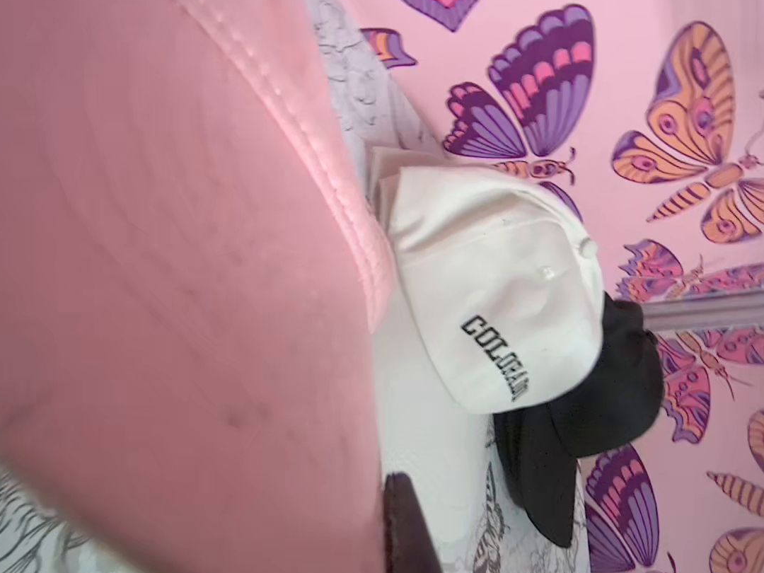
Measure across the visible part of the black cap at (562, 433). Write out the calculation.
Physical size ~ 19.4 cm
Opposite edges: (516, 503), (642, 317)
Apparent size = sqrt((642 - 516)**2 + (503 - 317)**2) = 225 px
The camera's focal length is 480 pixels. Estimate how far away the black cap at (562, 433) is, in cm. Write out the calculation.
Distance from the camera = focal length * physical size / apparent size = 480 * 19.4 / 225 = 41.4 cm
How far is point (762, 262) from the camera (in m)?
0.64
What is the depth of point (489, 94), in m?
0.45
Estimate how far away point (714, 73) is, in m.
0.41
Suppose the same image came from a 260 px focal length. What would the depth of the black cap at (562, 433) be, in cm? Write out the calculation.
Distance from the camera = focal length * physical size / apparent size = 260 * 19.4 / 225 = 22.4 cm
